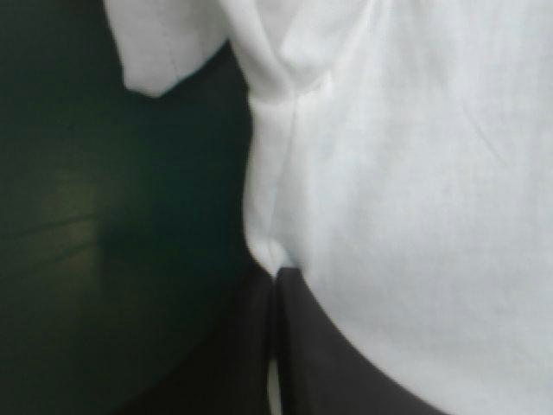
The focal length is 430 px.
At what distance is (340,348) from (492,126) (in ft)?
0.268

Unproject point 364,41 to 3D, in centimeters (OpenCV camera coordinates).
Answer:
(2.4, -3.8, 11.4)

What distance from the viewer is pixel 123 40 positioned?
0.341ft

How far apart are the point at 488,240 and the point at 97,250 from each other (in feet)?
0.362

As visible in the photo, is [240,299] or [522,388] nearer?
[240,299]

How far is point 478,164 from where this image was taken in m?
0.123

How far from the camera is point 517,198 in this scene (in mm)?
125

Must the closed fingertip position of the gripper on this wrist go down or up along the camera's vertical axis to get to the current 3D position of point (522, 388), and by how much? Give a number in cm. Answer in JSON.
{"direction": "down", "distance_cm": 3.1}

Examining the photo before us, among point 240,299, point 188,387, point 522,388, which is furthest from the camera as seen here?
point 522,388

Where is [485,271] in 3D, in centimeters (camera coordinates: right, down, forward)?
(6.2, 2.5, 12.7)

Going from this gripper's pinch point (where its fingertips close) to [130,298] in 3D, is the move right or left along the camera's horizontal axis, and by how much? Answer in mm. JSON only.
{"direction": "left", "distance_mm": 41}

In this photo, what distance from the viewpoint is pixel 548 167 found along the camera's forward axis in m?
0.123

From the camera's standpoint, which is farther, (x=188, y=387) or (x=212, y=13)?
(x=212, y=13)

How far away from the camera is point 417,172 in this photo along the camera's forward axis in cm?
12.1

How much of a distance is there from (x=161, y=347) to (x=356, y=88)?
90 mm

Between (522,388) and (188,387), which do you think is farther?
(522,388)

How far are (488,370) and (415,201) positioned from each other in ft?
0.192

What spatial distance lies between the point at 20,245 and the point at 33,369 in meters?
0.036

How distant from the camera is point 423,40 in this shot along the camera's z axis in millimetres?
116

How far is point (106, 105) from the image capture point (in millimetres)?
108

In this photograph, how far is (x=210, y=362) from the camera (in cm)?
7.3

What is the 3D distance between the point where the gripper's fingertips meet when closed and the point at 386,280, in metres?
0.032

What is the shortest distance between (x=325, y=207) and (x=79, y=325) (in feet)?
0.248

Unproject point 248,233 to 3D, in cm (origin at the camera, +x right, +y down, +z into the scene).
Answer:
(-0.7, 1.3, 11.8)

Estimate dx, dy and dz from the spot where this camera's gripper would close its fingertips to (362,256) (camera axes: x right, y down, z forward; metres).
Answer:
(0.024, -0.011, 0.002)

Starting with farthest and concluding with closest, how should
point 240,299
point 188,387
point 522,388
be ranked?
point 522,388 → point 240,299 → point 188,387

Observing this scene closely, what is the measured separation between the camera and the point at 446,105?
0.120 meters
